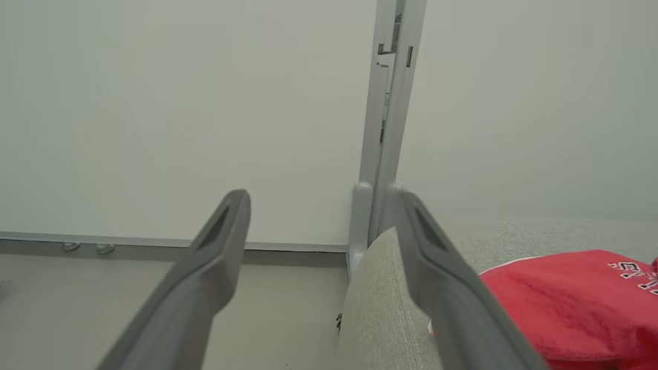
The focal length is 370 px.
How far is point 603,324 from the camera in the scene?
205 millimetres

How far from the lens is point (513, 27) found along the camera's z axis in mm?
611

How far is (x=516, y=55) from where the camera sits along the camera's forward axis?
63.2cm

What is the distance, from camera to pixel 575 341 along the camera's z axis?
0.693 ft

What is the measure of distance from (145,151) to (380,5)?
0.508 metres

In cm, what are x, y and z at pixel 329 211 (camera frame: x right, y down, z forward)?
(-0.1, 5.5, 76.1)

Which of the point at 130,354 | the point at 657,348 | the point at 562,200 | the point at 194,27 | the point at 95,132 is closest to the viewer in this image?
the point at 130,354

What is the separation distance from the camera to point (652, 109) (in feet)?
2.242

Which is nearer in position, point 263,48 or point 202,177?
point 263,48

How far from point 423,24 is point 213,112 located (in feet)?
1.309

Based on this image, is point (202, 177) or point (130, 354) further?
point (202, 177)

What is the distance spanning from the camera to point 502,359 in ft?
0.205

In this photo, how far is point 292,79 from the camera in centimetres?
63.4

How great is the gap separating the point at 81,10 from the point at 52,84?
0.150m

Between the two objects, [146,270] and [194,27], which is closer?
[194,27]

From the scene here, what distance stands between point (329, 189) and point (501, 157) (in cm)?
33.9

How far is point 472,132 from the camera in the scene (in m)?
0.693

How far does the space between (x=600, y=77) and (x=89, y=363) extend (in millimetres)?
1017

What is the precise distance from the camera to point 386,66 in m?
0.636

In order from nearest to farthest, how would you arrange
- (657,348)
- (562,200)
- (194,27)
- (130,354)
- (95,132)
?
(130,354) < (657,348) < (194,27) < (95,132) < (562,200)

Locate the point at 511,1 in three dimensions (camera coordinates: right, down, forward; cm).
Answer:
(29.9, -30.2, 59.3)

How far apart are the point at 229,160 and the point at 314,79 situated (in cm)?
22.9

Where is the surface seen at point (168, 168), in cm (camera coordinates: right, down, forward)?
(-31.9, -3.3, 70.1)
